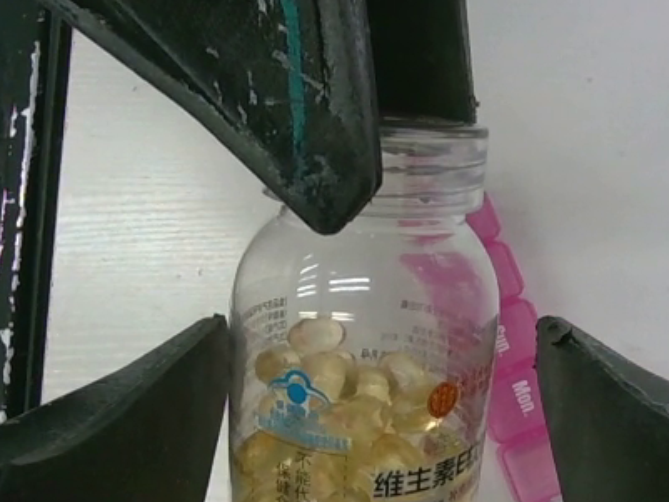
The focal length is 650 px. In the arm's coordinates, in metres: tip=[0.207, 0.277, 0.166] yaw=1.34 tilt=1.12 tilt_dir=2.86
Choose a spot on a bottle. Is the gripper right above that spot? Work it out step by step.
Bottle: at (366, 327)
Going straight down, the gripper lands at: (382, 329)
Error right in the picture ≈ -0.006 m
Error up in the picture ≈ -0.005 m
Picture right, in the arm's axes = (cos(yaw), sin(yaw)) = (cos(1.34), sin(1.34)) = (0.229, 0.973)
Picture up, in the arm's axes = (-sin(yaw), cos(yaw)) = (-0.973, 0.229)
Move = error right * picture right + error up * picture up = -0.006 * (0.229, 0.973) + (-0.005) * (-0.973, 0.229) = (0.003, -0.007) m
New position = tip + move = (0.207, 0.277) + (0.003, -0.007) = (0.210, 0.270) m
Length of the move = sqrt(0.003^2 + (-0.007)^2) = 0.008 m
Lined up (within 0.02 m)? 0.008 < 0.02, so yes
